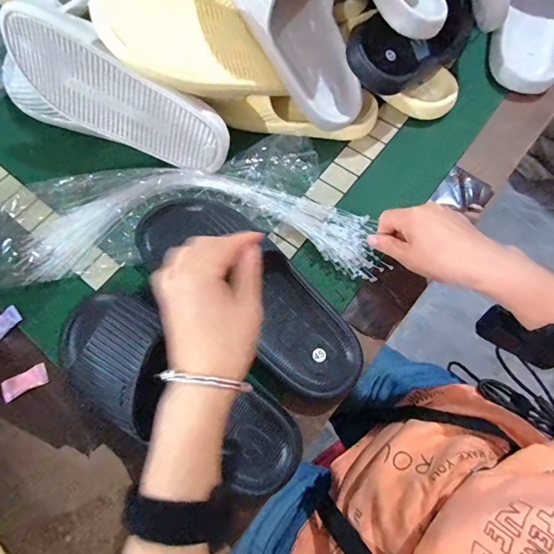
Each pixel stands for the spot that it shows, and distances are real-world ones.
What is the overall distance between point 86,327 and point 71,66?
0.937 feet

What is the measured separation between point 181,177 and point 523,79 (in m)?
0.46

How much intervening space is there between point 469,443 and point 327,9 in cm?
49.5

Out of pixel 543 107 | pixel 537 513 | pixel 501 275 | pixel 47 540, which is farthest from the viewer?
pixel 543 107

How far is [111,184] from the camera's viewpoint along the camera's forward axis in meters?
0.44

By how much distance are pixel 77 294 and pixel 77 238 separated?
0.07 meters

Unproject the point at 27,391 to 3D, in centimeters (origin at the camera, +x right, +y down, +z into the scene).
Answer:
(-26.2, 12.1, 38.5)

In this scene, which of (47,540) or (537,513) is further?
(47,540)

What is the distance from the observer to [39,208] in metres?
0.46

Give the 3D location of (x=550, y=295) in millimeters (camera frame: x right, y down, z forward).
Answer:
(219, 15, 293)

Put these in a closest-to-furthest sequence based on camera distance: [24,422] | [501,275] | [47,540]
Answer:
[501,275] < [47,540] < [24,422]

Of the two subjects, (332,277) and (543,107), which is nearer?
(332,277)

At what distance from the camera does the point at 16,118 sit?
0.51m

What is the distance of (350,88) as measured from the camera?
0.44m

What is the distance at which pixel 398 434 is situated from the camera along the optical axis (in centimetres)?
39.7

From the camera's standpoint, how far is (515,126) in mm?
493

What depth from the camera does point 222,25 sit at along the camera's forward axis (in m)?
0.40

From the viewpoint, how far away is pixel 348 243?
403 mm

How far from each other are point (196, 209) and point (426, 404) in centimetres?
34.4

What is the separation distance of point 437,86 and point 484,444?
16.76 inches

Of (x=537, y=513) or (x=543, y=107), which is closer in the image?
(x=537, y=513)

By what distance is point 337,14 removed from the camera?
45.3cm

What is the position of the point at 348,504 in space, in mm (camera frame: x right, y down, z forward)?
(70, 222, 357)
